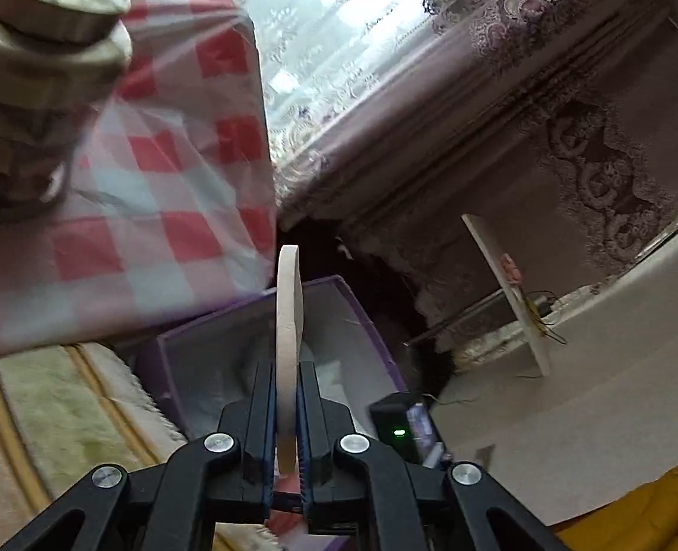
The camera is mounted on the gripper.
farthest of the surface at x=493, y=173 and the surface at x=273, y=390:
The surface at x=493, y=173
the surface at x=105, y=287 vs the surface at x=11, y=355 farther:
The surface at x=105, y=287
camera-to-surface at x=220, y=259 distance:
35.0 cm
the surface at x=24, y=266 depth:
18.6 cm
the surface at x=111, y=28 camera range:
14.9 cm
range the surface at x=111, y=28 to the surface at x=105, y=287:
18.9 cm
